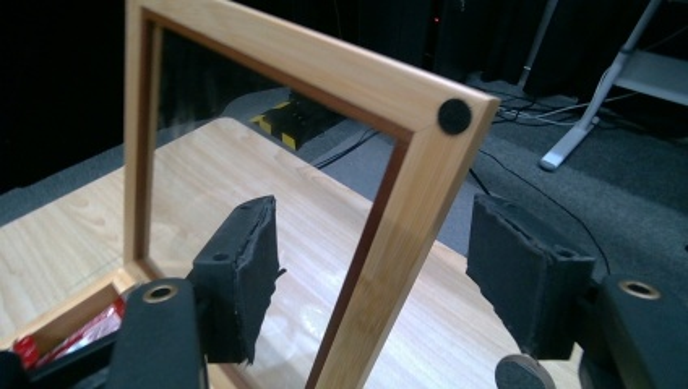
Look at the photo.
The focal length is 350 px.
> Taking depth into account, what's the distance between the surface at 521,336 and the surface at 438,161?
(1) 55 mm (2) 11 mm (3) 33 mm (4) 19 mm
1
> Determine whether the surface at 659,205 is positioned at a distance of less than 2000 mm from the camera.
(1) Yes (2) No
1
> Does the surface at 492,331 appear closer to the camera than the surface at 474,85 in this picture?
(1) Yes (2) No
1
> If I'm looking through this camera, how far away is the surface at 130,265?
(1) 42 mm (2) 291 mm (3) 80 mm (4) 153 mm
2
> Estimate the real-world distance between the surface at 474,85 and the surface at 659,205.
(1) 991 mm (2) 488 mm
1
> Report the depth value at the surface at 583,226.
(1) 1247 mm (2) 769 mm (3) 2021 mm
1
